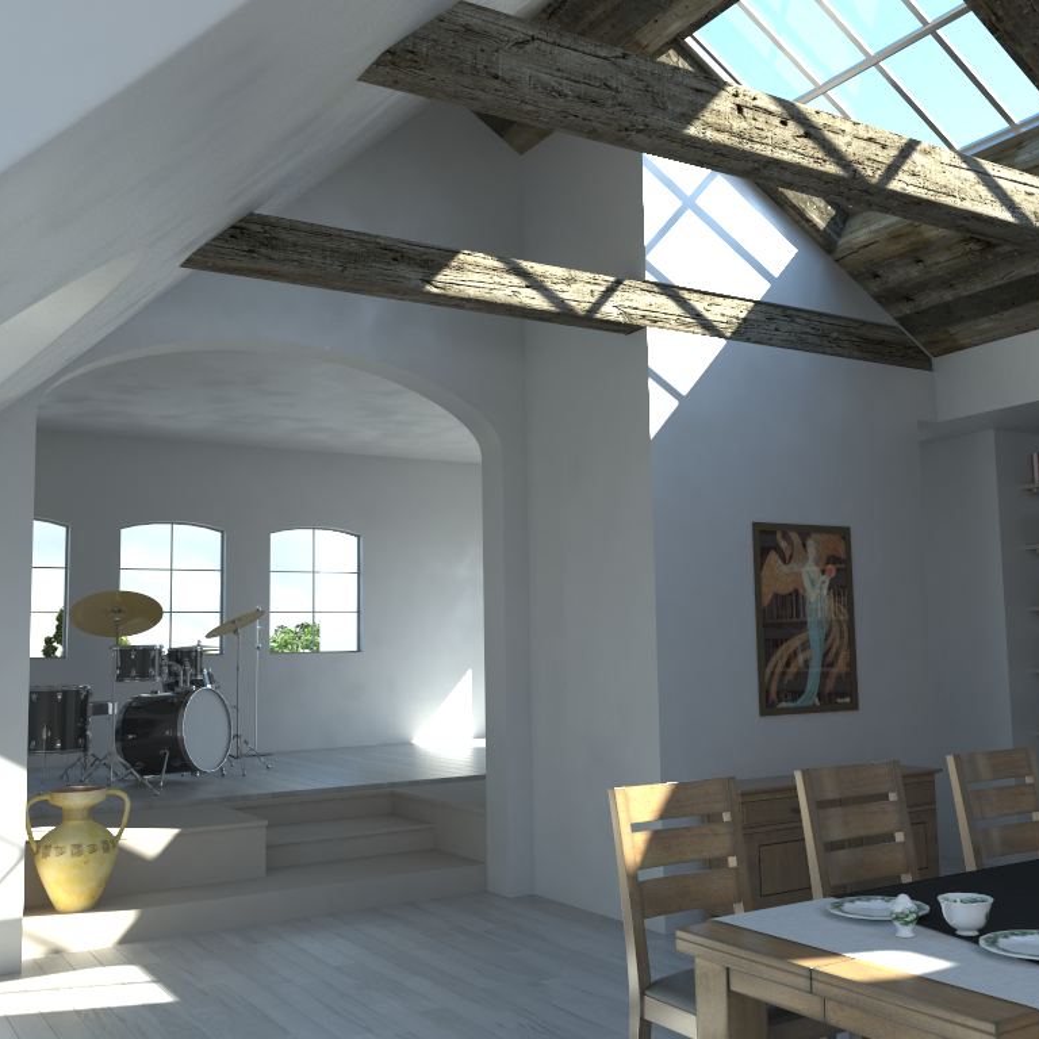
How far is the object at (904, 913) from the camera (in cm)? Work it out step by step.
Opposite edges: (904, 893), (904, 938)
Physical size: about 10.2 cm
Size in the image = 938 - 893 = 45 px
Focal length: about 1200 px
Distance from the camera = focal length * physical size / size in the image = 1200 * 10.2 / 45 = 272.0 cm
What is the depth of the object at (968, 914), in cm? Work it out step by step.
Opposite edges: (937, 898), (993, 898)
Physical size: about 12.8 cm
Size in the image = 993 - 937 = 56 px
Distance from the camera = focal length * physical size / size in the image = 1200 * 12.8 / 56 = 274.3 cm
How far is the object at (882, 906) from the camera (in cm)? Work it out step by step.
Opposite edges: (827, 908), (929, 908)
Physical size: about 25.6 cm
Size in the image = 929 - 827 = 102 px
Distance from the camera = focal length * physical size / size in the image = 1200 * 25.6 / 102 = 301.2 cm
